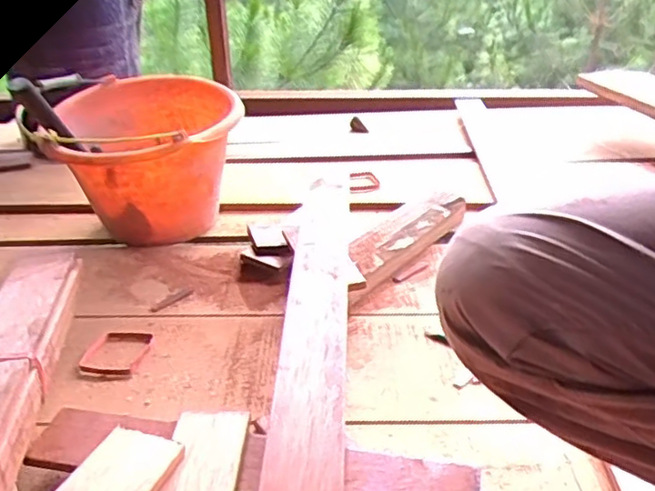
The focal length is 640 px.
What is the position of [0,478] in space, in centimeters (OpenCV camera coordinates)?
(-26.6, 19.0, 52.3)

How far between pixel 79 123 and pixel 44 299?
419 mm

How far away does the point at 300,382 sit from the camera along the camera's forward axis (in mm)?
594

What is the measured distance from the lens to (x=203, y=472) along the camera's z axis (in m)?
0.530

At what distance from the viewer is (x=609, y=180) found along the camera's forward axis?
53.55 inches

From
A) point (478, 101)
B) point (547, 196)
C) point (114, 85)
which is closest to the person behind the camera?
point (114, 85)

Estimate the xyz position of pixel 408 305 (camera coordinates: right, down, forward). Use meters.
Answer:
(0.110, 0.082, 0.868)

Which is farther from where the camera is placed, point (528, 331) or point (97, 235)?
point (97, 235)

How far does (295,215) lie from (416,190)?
26.4cm

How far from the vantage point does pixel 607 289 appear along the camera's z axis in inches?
13.92

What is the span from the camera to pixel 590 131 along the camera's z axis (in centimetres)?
165.2

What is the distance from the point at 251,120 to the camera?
1.567 metres

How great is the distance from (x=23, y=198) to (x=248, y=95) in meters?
0.676

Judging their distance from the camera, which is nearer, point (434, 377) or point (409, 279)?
point (434, 377)

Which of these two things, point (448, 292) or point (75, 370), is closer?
point (448, 292)

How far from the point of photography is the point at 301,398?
1.886 ft

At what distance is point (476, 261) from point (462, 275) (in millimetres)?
12

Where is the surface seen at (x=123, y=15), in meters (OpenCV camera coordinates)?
(-0.407, -0.460, 1.280)

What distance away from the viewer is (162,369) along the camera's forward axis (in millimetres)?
741

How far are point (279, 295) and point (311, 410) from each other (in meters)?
0.328

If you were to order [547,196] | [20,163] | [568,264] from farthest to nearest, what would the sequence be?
[547,196] > [20,163] > [568,264]

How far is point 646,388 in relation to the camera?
35.8 cm

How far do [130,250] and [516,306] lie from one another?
2.442 ft
